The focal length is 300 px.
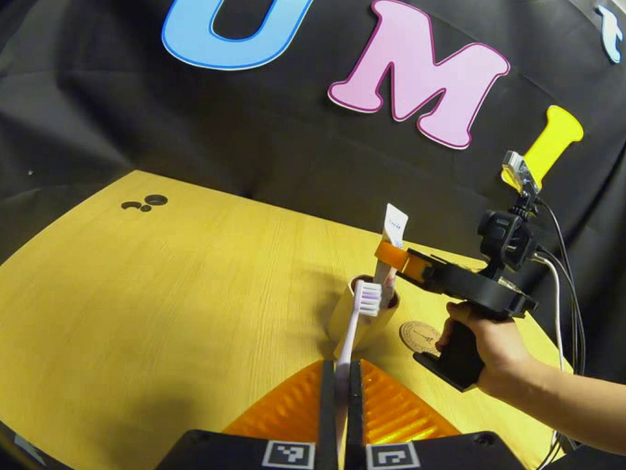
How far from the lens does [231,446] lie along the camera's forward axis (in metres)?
0.066

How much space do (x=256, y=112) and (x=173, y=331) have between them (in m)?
0.499

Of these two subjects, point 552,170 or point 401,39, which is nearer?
point 401,39

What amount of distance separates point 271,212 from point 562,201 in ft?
2.765

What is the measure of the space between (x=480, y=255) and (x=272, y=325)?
0.728 metres

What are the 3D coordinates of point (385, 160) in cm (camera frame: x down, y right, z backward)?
(-19.5, 16.5, -64.8)

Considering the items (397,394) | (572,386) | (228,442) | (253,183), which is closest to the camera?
(228,442)

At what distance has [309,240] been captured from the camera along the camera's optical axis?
652 mm

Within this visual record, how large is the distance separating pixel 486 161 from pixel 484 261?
403mm

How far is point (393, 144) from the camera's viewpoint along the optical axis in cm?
61.9

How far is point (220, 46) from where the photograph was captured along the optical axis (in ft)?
1.512

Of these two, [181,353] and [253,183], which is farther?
[253,183]

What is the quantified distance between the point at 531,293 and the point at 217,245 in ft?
3.465

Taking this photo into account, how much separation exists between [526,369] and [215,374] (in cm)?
32.3

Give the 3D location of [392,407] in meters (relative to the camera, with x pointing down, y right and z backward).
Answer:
(0.076, 0.029, -0.094)

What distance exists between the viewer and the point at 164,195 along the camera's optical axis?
632mm

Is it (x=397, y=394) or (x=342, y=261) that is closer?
(x=397, y=394)

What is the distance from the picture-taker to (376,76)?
516mm

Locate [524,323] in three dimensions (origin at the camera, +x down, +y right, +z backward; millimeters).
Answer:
(252, 517, -567)

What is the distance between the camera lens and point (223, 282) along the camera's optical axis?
17.76 inches

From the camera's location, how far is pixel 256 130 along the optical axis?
0.605 m

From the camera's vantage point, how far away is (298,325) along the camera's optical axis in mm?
415

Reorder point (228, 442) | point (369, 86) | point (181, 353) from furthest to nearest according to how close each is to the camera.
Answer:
point (369, 86), point (181, 353), point (228, 442)
